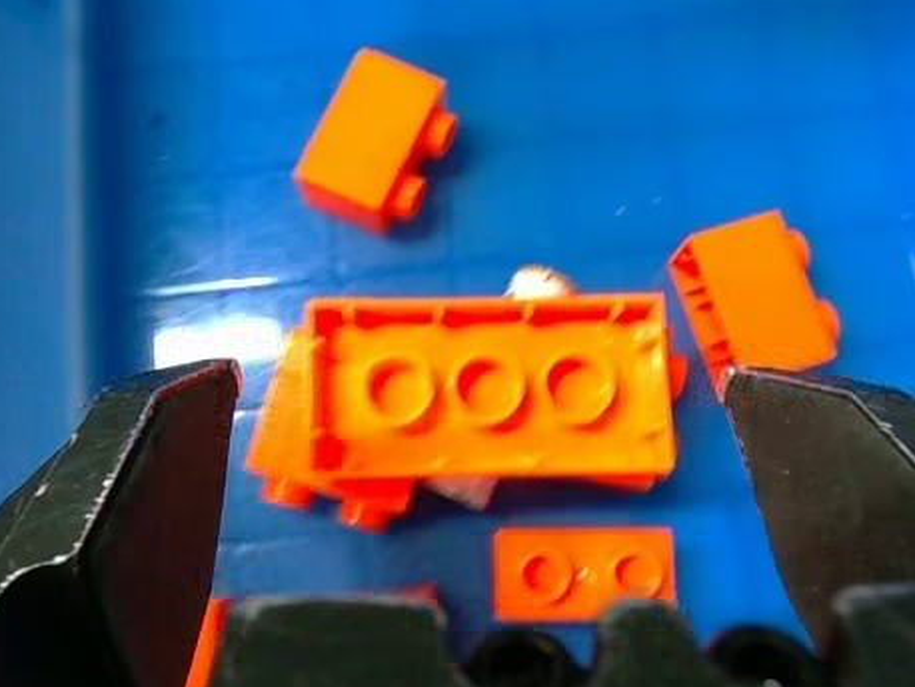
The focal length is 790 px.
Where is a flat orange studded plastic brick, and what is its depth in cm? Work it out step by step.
Location: (488, 394)
Edge pixels: (311, 391), (667, 384)
Apparent size = sqrt((667 - 311)^2 + (391 - 384)^2) = 356 px
Real size: about 5.9 cm
Distance = focal length * real size / apparent size = 790 * 5.9 / 356 = 13.1 cm
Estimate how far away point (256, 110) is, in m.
0.17
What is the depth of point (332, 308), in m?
0.13
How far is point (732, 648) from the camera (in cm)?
5.4
